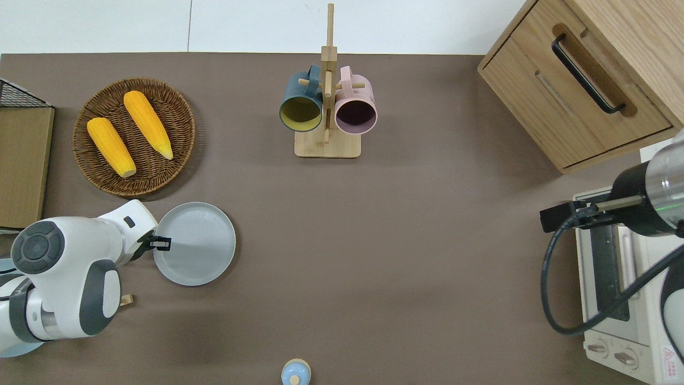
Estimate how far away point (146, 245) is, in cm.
70.9
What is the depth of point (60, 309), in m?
0.50
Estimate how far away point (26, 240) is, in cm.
48.4
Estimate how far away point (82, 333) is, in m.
0.52
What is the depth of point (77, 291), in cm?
51.1
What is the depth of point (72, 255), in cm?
49.9
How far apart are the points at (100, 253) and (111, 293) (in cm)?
6.2
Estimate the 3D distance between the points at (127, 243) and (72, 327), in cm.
15.2
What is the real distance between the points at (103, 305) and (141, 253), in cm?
17.6
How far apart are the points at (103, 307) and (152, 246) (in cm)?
20.7
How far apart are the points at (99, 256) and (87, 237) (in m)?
0.04
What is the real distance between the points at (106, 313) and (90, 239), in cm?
11.1
